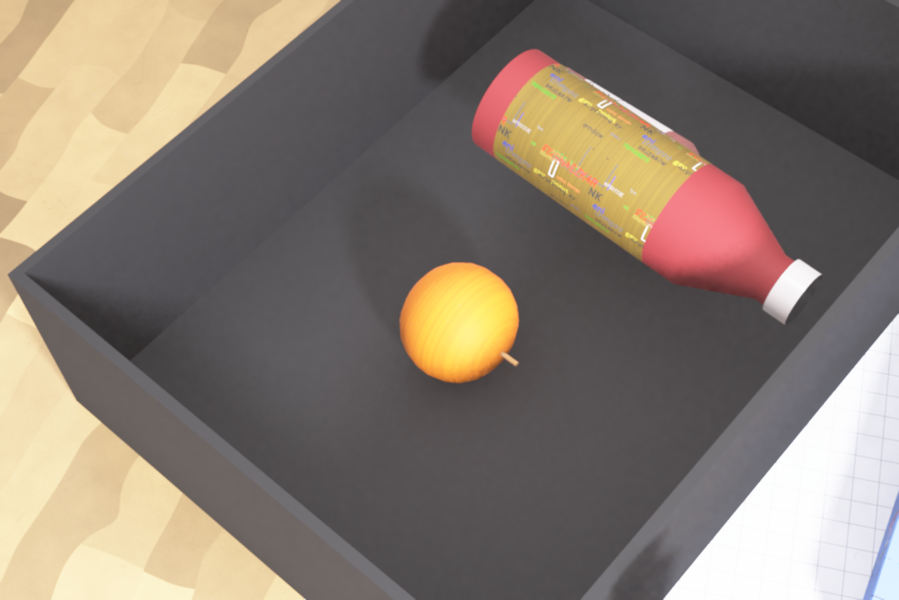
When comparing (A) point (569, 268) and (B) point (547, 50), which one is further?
(B) point (547, 50)

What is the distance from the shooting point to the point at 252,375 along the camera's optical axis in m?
0.743

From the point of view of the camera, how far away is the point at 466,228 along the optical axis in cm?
78.9

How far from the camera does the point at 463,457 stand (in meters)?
0.713

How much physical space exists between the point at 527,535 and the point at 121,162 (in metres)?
0.334

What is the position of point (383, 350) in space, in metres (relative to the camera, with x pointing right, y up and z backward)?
(-0.035, -0.027, -0.748)

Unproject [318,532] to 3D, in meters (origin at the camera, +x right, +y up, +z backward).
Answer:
(-0.053, -0.093, -0.567)

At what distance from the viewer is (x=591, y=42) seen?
0.861m

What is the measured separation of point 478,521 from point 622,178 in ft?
0.600

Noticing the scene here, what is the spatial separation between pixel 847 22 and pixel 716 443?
0.277 m

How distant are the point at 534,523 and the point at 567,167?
17.7 centimetres

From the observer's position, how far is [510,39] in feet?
2.838

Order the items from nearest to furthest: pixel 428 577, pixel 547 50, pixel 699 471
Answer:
1. pixel 699 471
2. pixel 428 577
3. pixel 547 50

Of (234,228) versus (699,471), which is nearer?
(699,471)

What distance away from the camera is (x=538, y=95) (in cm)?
71.1

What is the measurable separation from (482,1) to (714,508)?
34.7 cm

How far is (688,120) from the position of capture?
825mm

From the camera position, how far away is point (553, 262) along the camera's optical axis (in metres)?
0.775

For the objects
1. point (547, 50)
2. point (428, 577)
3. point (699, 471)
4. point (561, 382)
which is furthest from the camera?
point (547, 50)

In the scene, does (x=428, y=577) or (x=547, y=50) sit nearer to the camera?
(x=428, y=577)

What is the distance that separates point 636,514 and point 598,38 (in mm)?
315

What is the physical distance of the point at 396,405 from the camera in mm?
730

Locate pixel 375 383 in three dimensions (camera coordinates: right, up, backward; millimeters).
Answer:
(-39, -44, -738)
